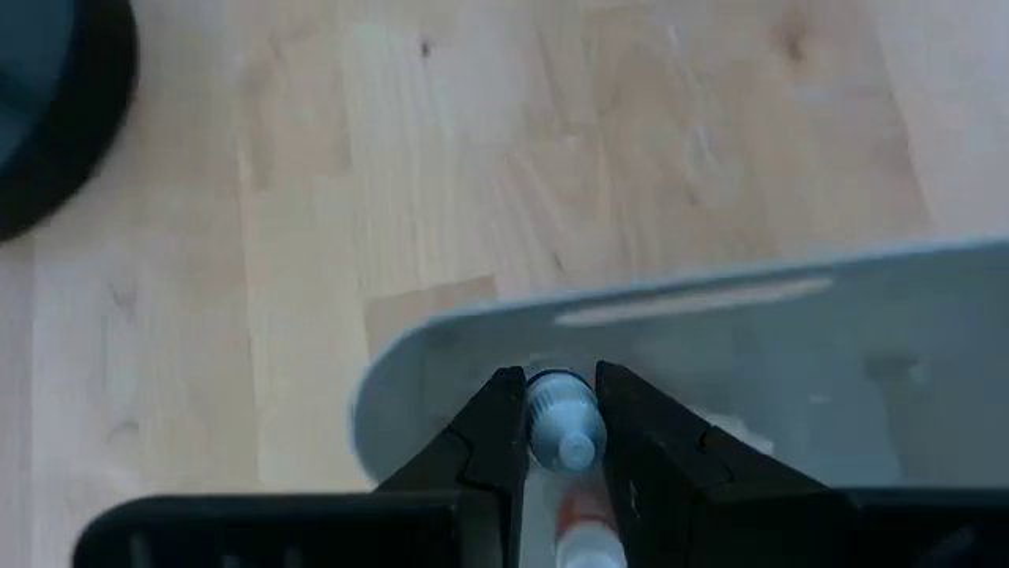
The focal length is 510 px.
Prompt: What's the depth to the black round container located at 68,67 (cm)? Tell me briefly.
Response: Approximately 18.8cm.

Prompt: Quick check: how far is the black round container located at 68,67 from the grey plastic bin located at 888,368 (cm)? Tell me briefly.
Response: Just about 29.6cm.

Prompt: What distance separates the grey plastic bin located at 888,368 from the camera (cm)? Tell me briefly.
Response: Looks like 14.7cm.

